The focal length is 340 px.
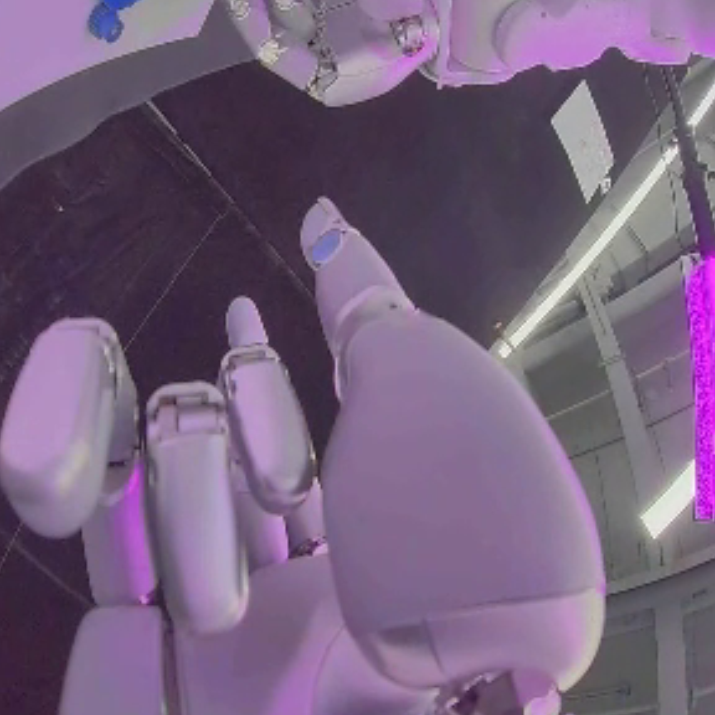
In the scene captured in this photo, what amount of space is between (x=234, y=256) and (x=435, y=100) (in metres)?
0.67

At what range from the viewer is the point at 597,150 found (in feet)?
3.11

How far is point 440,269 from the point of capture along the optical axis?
1066mm

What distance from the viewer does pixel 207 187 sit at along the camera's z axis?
32.25 inches

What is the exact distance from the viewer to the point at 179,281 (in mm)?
758

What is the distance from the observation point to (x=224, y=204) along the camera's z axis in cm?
85.7

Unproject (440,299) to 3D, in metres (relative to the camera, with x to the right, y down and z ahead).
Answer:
(0.282, -0.158, 1.113)

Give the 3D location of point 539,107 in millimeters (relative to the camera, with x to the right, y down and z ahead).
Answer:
(584, -632, 865)

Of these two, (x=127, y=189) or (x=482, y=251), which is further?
(x=482, y=251)

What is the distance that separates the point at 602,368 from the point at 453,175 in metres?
2.22

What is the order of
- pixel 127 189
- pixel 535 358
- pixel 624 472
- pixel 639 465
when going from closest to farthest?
pixel 127 189, pixel 639 465, pixel 624 472, pixel 535 358

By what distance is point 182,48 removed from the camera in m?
0.28

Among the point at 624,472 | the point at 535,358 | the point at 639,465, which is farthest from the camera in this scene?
the point at 535,358

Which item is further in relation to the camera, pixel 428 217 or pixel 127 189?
pixel 428 217

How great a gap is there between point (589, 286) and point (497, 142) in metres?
2.10

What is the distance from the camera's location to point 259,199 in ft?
2.89

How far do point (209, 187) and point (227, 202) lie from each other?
60 millimetres

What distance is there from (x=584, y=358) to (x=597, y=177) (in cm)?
187.2

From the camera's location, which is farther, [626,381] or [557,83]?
[626,381]

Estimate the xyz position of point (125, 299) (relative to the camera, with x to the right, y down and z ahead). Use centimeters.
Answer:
(-52.5, -10.5, 64.7)

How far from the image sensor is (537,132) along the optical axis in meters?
0.90

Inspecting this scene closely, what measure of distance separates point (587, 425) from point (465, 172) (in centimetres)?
231.8

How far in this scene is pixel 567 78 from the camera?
822 mm
